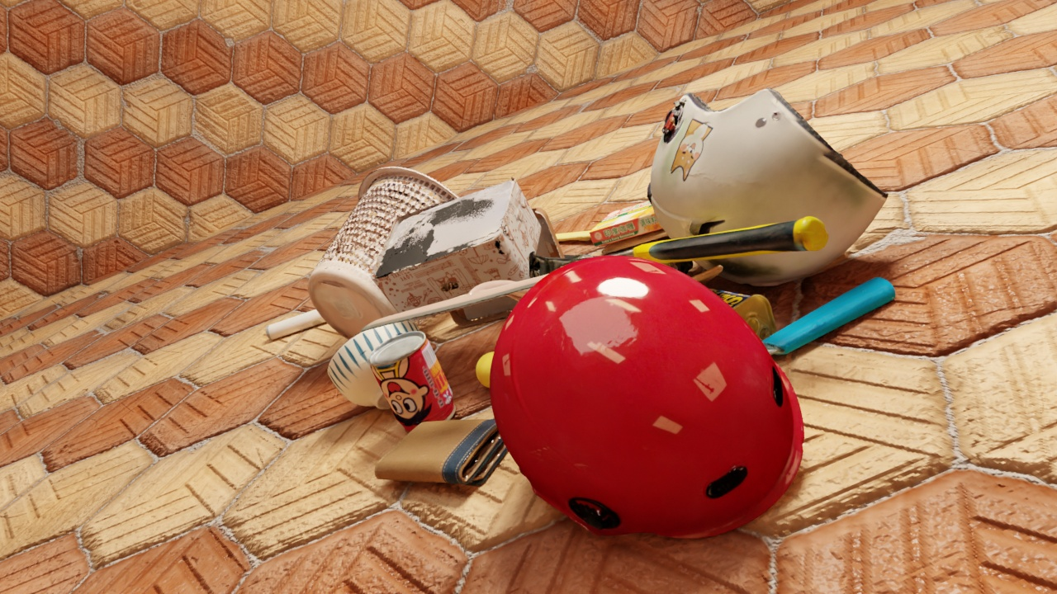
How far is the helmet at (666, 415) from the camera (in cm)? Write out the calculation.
Edges: (490, 399), (798, 399)
Actual span ~ 22.8 cm
Apparent span = 798 - 490 = 308 px
Focal length ~ 760 px
Depth = focal length * actual span / apparent span = 760 * 22.8 / 308 = 56.3 cm
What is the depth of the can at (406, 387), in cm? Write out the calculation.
Edges: (398, 335), (437, 420)
Actual span ~ 10.0 cm
Apparent span = sqrt((437 - 398)**2 + (420 - 335)**2) = 94 px
Depth = focal length * actual span / apparent span = 760 * 10.0 / 94 = 80.9 cm
